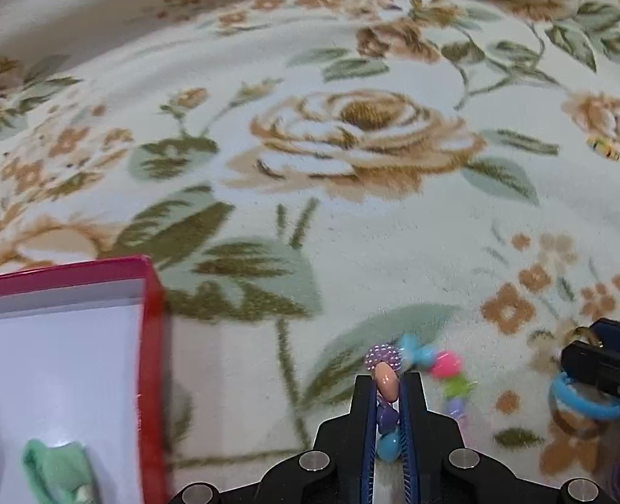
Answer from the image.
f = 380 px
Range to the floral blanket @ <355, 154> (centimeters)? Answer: about 22.7 centimeters
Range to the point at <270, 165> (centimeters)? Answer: about 22.6 centimeters
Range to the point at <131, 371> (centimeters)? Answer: about 15.4 centimeters
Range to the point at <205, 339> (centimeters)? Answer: about 16.9 centimeters
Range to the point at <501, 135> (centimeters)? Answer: about 24.4 centimeters
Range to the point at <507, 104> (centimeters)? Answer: about 27.4 centimeters
